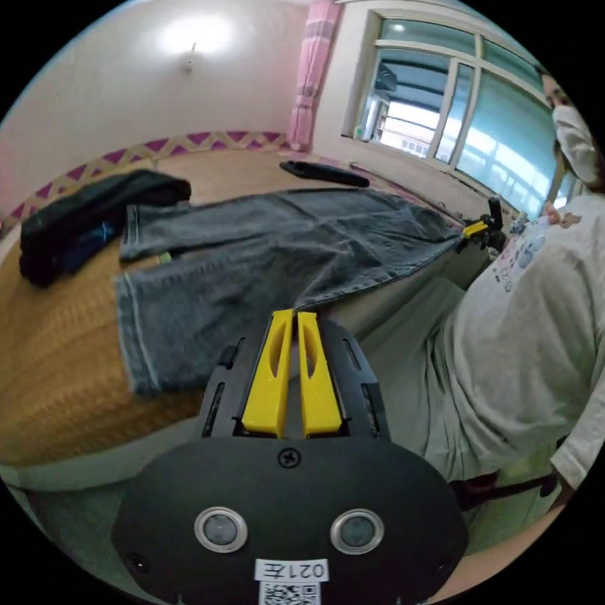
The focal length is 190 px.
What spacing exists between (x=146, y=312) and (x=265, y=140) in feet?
10.420

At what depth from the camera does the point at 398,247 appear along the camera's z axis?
1.869 feet

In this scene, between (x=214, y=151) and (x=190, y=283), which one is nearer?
(x=190, y=283)

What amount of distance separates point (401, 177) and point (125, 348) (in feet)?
7.773

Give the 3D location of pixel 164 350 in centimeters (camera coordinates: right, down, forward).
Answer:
(-17.5, 6.0, 20.4)

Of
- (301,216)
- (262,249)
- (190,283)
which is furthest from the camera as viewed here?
(301,216)

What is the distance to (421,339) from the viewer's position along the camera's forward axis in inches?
24.09

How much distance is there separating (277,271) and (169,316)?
0.205 m

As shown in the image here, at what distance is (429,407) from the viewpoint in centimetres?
41.1

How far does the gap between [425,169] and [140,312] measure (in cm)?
231.3

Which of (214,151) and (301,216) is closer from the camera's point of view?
(301,216)

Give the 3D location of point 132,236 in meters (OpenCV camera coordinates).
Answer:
(-0.410, -0.166, 0.343)

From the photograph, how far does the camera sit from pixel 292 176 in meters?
0.969

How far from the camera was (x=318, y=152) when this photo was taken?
2238 millimetres

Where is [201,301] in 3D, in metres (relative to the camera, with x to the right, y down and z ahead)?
(-0.152, -0.002, 0.269)

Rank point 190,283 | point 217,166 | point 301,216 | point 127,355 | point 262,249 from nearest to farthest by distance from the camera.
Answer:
point 127,355 → point 190,283 → point 262,249 → point 301,216 → point 217,166

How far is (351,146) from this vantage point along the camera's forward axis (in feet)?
6.123

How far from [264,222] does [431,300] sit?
2.661 ft

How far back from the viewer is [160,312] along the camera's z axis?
234 mm

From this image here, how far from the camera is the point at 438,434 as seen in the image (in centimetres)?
35.0

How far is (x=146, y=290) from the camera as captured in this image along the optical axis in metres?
0.248

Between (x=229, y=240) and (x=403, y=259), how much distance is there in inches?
18.77

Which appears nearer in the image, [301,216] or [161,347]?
[161,347]
